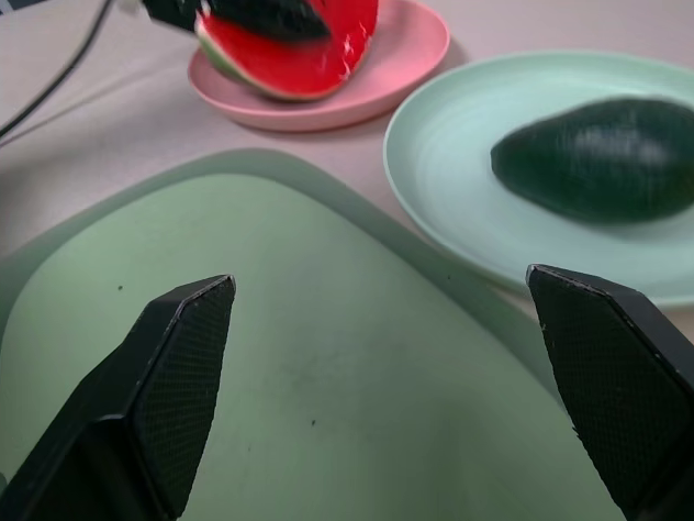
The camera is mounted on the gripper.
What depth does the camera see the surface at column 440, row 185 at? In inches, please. 8.6 inches
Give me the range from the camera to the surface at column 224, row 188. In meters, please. 0.248 meters
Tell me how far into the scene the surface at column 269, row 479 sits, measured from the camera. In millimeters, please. 145 millimeters
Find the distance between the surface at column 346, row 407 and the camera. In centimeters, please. 15.7 centimeters
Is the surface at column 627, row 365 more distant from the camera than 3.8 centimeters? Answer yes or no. yes
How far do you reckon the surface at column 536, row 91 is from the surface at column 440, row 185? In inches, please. 4.1 inches
